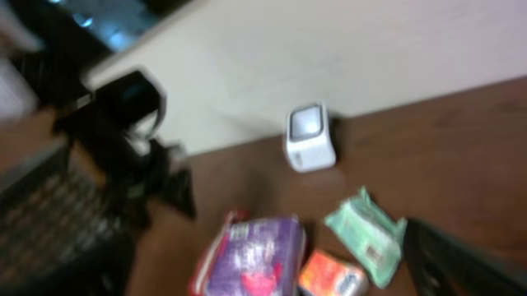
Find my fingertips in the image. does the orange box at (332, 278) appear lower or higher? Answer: lower
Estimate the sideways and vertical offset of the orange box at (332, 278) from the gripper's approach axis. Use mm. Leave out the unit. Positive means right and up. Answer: 82, -197
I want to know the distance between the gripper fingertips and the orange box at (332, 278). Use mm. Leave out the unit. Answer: 259
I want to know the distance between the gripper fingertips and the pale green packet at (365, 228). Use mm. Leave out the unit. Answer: 280
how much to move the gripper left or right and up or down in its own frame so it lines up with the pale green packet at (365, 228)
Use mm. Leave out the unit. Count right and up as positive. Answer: 129, -161
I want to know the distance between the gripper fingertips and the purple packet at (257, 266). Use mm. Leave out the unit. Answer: 273
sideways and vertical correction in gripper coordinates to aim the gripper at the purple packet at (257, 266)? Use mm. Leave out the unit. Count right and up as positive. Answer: -6, -210
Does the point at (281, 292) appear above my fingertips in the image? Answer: no
